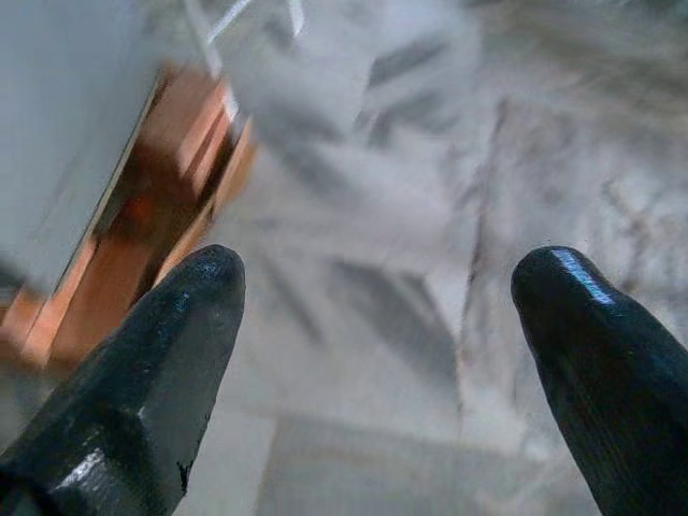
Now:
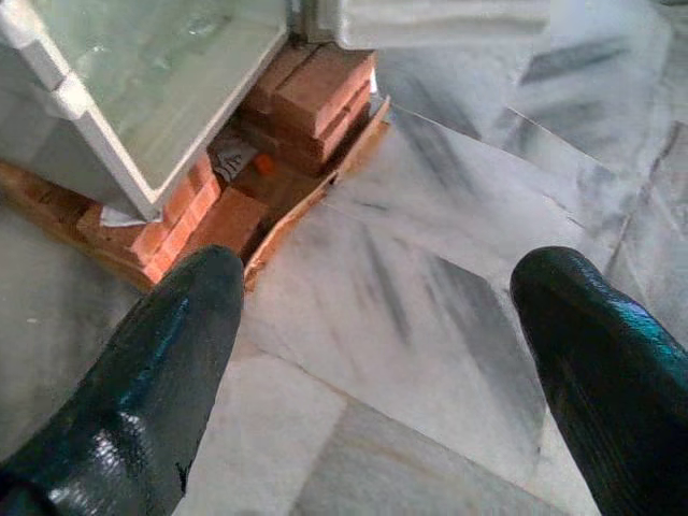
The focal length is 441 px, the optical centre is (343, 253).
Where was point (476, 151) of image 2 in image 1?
[344, 154]
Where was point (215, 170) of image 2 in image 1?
hidden
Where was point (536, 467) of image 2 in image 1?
[462, 422]
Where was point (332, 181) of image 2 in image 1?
[212, 209]
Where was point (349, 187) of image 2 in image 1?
[232, 211]
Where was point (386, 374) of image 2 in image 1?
[309, 381]
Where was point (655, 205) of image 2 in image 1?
[501, 171]
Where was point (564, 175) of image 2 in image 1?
[423, 160]
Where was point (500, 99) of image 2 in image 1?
[353, 104]
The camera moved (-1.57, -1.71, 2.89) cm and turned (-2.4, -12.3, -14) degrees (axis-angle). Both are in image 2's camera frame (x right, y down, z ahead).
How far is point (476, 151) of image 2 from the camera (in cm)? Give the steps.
Same point in image 1: (344, 154)
Lens distortion: small
Without the rotation = (344, 154) rotated by (2.4, 12.3, 14) degrees = (467, 146)
Shift in x = 467 - 476 = -9 px, too small to triangulate
Depth by eye ≈ 98.7 cm
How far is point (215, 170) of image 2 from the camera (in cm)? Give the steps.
Same point in image 1: hidden, so can't triangulate
Depth by eye ≈ 91.0 cm
